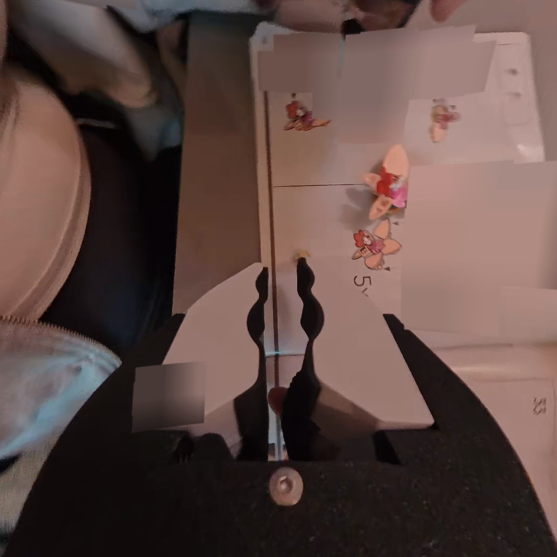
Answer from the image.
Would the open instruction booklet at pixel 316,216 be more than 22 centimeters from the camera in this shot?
no
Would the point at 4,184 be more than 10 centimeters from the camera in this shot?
yes
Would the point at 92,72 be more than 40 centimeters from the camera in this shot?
no
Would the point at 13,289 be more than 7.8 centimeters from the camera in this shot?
yes
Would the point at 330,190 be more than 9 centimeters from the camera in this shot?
yes
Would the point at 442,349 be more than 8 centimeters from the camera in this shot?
yes
